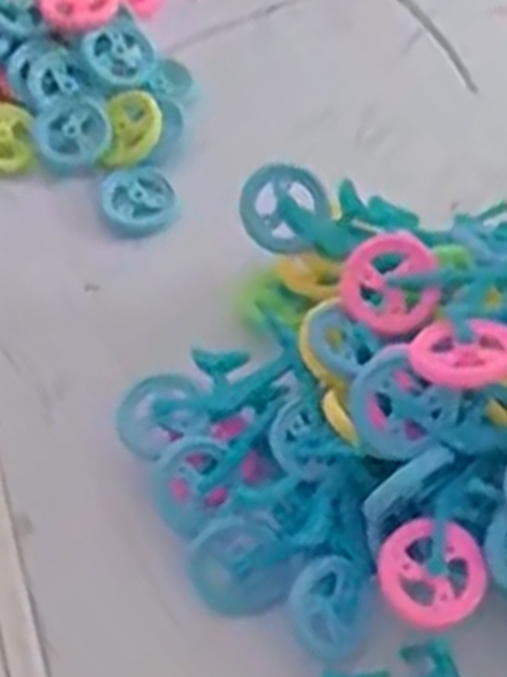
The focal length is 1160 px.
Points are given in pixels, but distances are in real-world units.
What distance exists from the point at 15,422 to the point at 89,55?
0.525 ft

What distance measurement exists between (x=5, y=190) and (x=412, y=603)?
237mm

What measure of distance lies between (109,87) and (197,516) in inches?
7.81

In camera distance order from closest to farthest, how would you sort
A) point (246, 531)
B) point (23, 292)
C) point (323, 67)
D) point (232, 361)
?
point (246, 531) < point (232, 361) < point (23, 292) < point (323, 67)

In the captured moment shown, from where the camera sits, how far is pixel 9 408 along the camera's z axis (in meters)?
0.40

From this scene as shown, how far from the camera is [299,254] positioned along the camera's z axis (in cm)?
40.3

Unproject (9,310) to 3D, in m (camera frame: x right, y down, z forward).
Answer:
(-0.086, -0.009, 0.422)

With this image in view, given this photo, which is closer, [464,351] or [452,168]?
[464,351]

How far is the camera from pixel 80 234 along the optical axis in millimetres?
439

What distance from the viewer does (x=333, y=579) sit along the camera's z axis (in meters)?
0.33

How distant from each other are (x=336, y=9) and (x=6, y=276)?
18.8cm

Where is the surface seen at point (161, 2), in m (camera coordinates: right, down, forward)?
(-0.038, -0.141, 0.513)

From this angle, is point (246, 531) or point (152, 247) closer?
point (246, 531)

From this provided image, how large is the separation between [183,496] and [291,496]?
0.03m

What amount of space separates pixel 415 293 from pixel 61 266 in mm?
143

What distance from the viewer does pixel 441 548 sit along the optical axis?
12.37 inches

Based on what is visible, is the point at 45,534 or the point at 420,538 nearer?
the point at 420,538

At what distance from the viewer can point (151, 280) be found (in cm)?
42.5

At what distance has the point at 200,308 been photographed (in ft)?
1.35

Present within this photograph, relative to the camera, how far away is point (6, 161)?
0.46m

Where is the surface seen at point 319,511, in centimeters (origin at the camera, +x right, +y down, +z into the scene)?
(1.9, 5.0, 33.2)

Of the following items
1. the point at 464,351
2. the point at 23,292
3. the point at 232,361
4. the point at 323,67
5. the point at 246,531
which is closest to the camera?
the point at 464,351

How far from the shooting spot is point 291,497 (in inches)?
13.30
